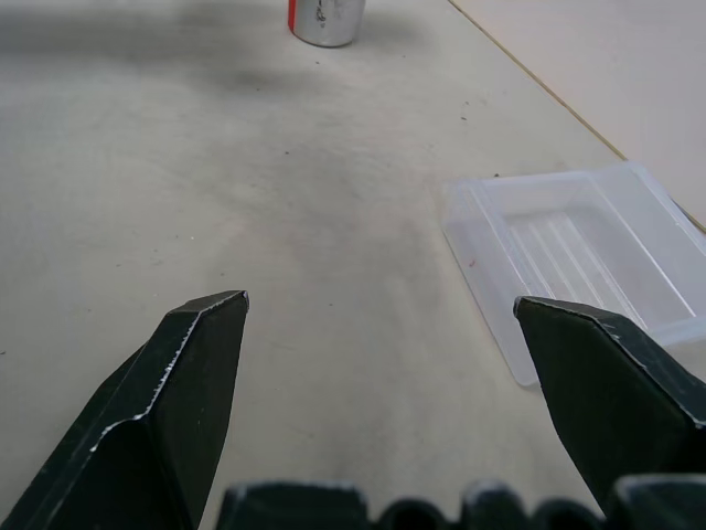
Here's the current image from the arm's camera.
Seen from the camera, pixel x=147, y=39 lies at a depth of 26.9 cm.
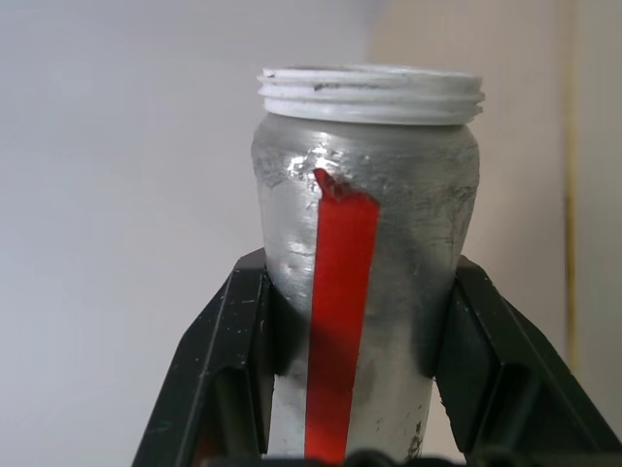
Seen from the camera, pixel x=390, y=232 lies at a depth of 6.2 cm.
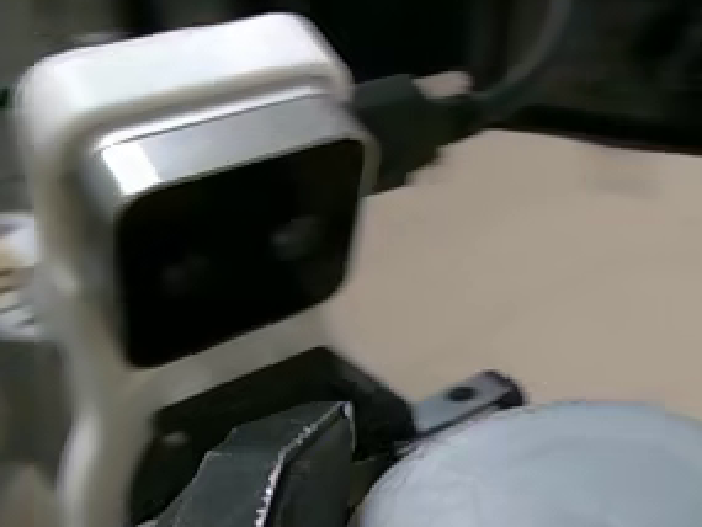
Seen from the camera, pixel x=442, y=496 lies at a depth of 9.1 cm.
